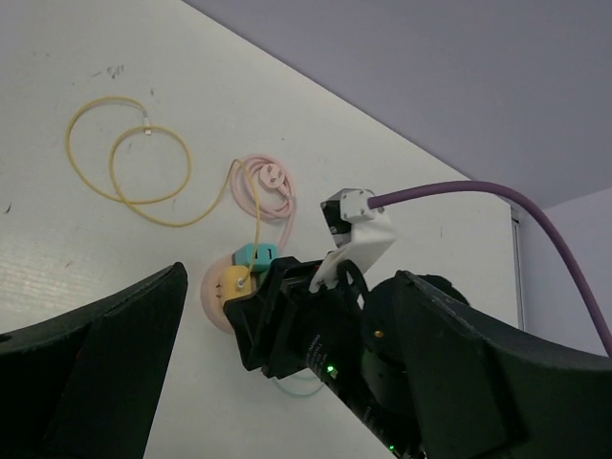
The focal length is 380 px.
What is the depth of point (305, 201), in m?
0.580
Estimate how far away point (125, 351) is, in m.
0.100
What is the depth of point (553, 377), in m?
0.054
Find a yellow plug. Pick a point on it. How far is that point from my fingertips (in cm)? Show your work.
Where the fingertips would meet: at (289, 276), depth: about 14.9 cm
Yellow plug: at (234, 273), depth: about 40.8 cm
Ahead = object depth - fingertip depth = 40.8 - 14.9 = 25.9 cm
Right of the fingertips: about -7.0 cm
Down from the fingertips: about 2.7 cm
Total distance = sqrt(ahead^2 + right^2 + down^2) = sqrt(25.9^2 + (-7.0)^2 + 2.7^2) = 27.0 cm
